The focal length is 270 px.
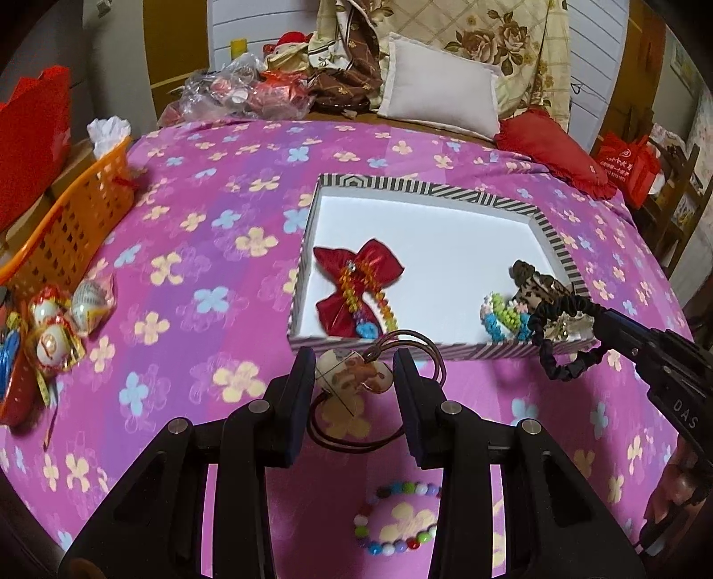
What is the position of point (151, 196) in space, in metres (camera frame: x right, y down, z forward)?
(-0.342, -0.162, 0.355)

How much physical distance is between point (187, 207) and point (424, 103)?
72.5cm

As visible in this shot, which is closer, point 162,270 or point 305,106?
point 162,270

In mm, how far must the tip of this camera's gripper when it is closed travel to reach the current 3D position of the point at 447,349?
101

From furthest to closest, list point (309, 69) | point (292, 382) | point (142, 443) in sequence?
1. point (309, 69)
2. point (142, 443)
3. point (292, 382)

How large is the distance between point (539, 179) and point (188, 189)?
0.729m

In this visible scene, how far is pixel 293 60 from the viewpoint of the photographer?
2.155 ft

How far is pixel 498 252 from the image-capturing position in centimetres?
31.5

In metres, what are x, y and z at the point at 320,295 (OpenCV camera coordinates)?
(-0.030, 0.003, 0.255)

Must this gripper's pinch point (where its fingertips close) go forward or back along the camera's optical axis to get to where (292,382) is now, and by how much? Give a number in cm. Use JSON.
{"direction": "back", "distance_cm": 4.3}

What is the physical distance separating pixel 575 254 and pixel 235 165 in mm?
600

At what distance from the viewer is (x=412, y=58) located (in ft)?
2.143

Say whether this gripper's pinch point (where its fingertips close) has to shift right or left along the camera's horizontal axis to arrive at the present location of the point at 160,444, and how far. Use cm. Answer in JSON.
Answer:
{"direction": "left", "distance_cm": 5.2}

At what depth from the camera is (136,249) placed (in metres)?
0.281

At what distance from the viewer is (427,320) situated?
9.73 inches

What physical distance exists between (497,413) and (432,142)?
20.48 inches

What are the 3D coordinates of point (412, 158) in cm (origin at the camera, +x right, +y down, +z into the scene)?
(10.9, -24.2, 45.0)

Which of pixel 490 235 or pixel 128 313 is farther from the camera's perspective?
pixel 490 235

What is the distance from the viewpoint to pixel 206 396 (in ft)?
0.623

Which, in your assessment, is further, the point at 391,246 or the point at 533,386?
the point at 391,246

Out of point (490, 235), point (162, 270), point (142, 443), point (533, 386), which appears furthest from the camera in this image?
point (490, 235)

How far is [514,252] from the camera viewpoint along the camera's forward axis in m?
0.317

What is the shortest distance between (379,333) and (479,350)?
85mm

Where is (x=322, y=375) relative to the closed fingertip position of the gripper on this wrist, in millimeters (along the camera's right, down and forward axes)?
(-14, 5, -5)

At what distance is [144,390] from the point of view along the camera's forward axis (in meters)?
0.182

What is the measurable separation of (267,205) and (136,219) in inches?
8.86

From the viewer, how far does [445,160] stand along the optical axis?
0.454 metres
